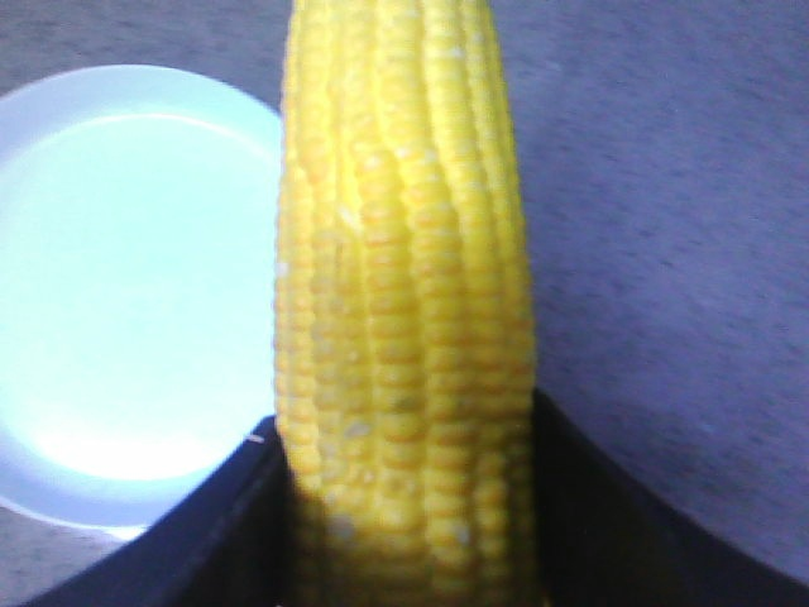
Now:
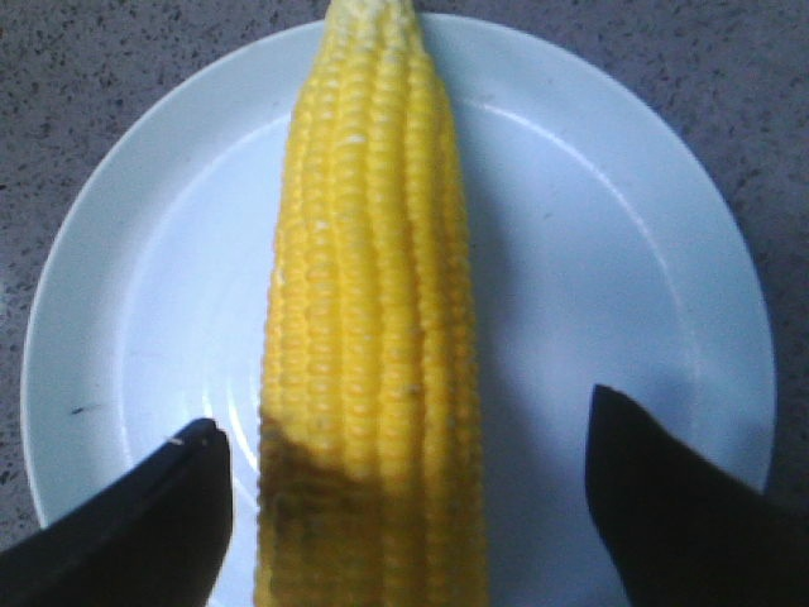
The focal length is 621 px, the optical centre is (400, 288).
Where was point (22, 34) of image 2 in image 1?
out of view
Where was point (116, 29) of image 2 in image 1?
out of view
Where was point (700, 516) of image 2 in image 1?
on the gripper
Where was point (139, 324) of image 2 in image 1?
out of view
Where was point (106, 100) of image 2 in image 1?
out of view
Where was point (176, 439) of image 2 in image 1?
on the gripper
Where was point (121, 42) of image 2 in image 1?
out of view
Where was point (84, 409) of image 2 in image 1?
out of view
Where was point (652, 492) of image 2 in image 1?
on the gripper
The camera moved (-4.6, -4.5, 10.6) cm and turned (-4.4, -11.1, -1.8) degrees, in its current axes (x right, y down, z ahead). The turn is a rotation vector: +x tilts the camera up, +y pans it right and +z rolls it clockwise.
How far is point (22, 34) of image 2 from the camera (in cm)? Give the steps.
Same point in image 1: out of view, so can't triangulate
Depth by eye ≈ 20.9 cm
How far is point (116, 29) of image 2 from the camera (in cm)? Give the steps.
Same point in image 1: out of view, so can't triangulate
Depth by eye ≈ 20.3 cm
